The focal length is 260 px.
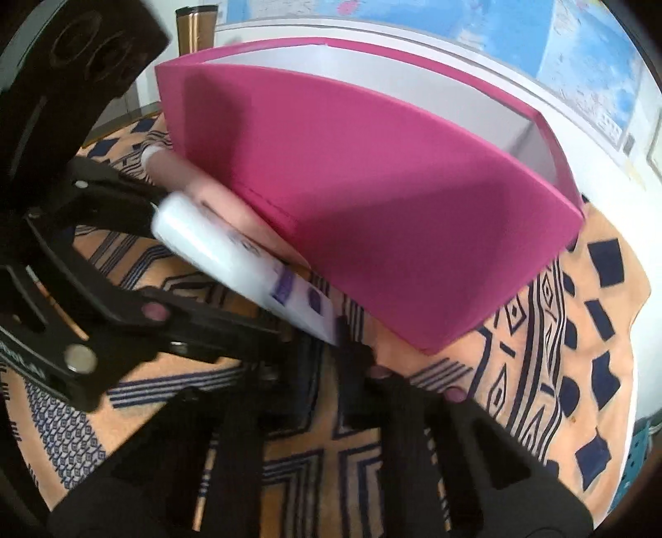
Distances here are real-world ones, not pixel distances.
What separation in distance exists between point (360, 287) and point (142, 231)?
11.2 cm

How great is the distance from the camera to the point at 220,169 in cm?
15.5

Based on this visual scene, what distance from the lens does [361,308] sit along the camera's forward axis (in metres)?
0.14

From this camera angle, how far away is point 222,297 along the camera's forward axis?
0.13m

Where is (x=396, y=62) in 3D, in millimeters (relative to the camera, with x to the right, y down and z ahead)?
(90, -233, 226)

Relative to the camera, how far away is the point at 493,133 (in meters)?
0.20

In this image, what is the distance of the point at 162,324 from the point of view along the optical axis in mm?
54

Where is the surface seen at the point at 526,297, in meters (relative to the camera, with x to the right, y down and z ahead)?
(0.160, 0.030, 0.148)

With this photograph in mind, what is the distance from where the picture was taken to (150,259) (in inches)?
5.54

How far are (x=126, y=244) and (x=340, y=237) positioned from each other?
0.505 ft

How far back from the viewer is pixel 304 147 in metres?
0.09

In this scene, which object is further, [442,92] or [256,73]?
[442,92]

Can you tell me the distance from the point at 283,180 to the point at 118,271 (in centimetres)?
12.7

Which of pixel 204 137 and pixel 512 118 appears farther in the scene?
pixel 512 118

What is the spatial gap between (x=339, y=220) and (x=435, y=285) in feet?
0.15

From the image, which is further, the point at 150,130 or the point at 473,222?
the point at 150,130

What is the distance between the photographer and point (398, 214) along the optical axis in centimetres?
8.1

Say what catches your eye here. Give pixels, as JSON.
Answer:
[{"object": "cloth", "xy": [559, 331]}]
